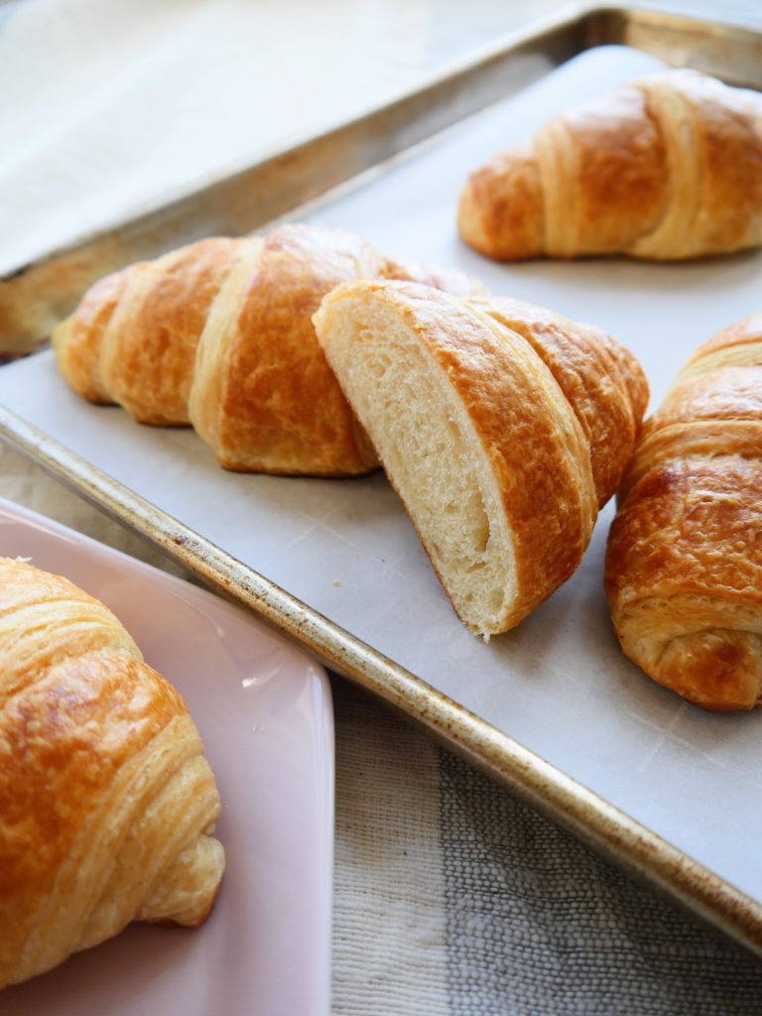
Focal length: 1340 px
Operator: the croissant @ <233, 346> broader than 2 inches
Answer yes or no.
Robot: Yes
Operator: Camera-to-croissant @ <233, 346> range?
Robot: 15.1 inches
